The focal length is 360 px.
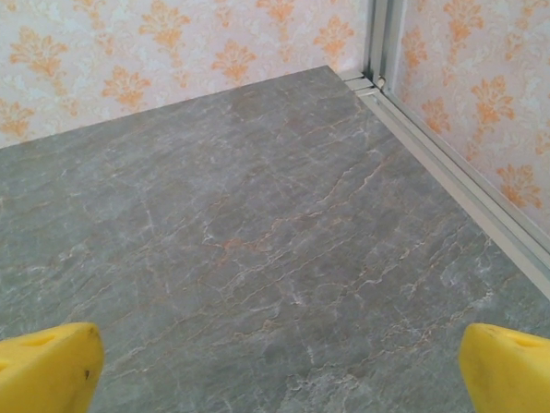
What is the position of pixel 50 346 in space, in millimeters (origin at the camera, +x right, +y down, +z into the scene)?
(-48, 30, 76)

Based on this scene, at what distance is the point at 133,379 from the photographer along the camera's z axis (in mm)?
247

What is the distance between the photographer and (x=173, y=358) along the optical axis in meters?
0.255

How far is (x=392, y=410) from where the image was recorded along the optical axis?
21.8cm

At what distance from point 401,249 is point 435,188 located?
0.080 m

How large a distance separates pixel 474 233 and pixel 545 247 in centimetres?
9.4

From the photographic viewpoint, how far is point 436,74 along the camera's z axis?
43.1 cm

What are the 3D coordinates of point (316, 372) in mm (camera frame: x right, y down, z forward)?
(28, 110, 238)

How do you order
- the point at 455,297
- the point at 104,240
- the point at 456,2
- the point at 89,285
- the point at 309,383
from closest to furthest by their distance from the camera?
the point at 309,383, the point at 455,297, the point at 89,285, the point at 104,240, the point at 456,2

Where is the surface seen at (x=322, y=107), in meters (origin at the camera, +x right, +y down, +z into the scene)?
(0.059, -0.122, 0.445)

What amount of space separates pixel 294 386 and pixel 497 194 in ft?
0.975

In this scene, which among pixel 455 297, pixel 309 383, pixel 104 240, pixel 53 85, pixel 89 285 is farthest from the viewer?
pixel 53 85

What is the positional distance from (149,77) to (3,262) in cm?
26.5

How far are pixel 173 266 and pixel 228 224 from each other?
0.200 feet

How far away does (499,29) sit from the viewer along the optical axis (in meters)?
0.330

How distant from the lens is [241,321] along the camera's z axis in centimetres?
26.7

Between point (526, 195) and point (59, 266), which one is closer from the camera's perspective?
point (59, 266)

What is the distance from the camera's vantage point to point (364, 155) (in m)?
0.377

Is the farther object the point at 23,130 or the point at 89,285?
the point at 23,130

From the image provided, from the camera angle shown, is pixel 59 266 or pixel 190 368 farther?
pixel 59 266

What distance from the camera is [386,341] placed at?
24.6 centimetres

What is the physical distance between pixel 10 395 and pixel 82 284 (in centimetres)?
26.7

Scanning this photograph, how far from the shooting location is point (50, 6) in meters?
0.378
